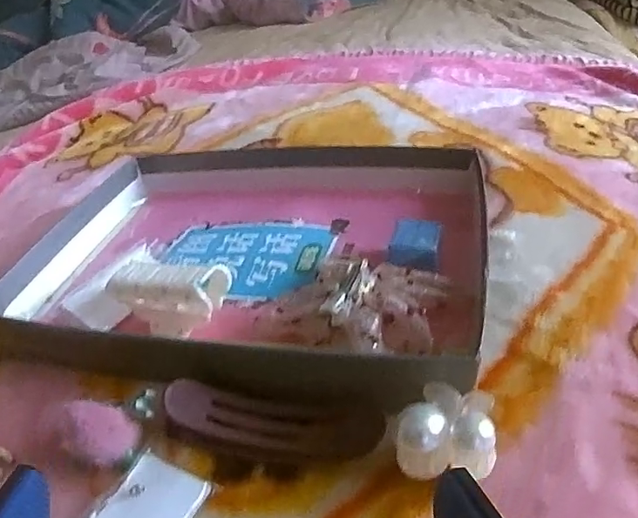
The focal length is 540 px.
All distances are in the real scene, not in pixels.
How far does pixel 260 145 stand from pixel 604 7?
4.381 feet

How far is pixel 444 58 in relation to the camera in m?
0.738

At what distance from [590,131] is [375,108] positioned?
9.51 inches

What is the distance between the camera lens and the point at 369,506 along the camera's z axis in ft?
0.698

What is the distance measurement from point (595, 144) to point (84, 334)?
484mm

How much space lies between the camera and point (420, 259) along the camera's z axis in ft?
1.002

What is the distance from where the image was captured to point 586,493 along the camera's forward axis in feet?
0.646

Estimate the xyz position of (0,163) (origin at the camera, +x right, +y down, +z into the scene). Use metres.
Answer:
(-0.424, -0.144, 0.630)

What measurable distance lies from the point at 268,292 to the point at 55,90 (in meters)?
0.820

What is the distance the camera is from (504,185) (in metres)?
0.416

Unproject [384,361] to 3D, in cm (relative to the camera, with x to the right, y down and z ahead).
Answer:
(2.8, 4.3, 22.5)

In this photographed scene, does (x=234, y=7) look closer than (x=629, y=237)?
No

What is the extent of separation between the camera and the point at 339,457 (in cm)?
22.5

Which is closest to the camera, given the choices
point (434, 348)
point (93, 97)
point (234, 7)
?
point (434, 348)

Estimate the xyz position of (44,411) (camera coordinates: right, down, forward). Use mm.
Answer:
(-157, 85, 270)

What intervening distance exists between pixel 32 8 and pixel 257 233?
1.292 m

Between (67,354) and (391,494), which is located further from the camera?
(67,354)

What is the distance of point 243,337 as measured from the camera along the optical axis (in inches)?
11.85

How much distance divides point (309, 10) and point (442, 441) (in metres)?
1.205

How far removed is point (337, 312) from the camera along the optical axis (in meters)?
0.263

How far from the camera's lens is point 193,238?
39.6 cm

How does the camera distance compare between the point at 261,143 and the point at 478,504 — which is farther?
the point at 261,143

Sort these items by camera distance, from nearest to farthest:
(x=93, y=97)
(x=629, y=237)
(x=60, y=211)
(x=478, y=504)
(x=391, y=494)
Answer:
1. (x=478, y=504)
2. (x=391, y=494)
3. (x=629, y=237)
4. (x=60, y=211)
5. (x=93, y=97)
